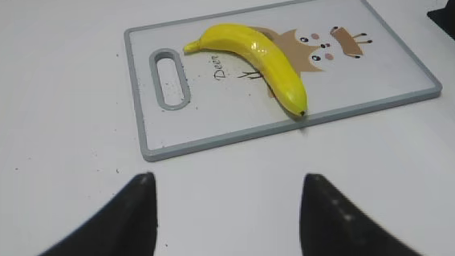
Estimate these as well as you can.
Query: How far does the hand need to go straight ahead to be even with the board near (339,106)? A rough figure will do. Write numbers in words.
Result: Three hundred fourteen millimetres
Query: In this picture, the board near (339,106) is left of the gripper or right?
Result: Right
